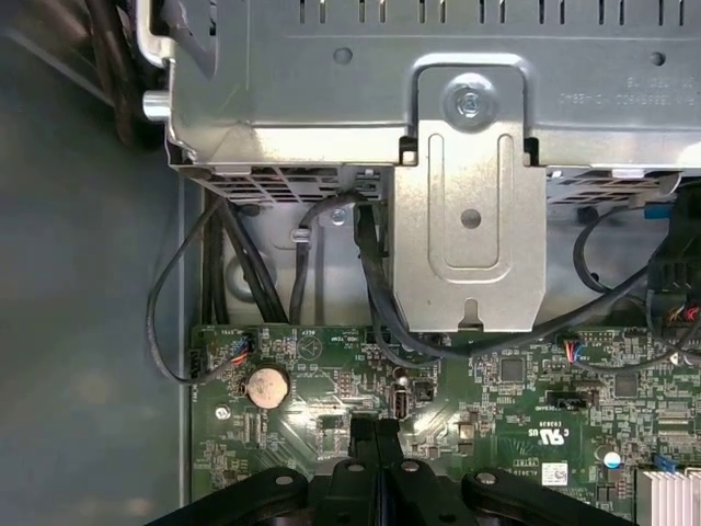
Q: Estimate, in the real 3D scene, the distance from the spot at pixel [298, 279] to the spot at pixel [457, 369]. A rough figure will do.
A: around 9 cm
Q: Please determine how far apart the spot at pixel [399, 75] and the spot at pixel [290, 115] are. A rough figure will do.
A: around 4 cm
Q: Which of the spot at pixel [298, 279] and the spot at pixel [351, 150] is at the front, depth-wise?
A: the spot at pixel [351, 150]
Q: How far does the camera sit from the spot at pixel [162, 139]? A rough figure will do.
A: around 18 cm
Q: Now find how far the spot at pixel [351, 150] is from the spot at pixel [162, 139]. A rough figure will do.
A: around 9 cm
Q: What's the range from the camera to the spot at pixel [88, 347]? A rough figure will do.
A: around 14 cm
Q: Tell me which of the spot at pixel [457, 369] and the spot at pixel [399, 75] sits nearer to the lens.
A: the spot at pixel [399, 75]
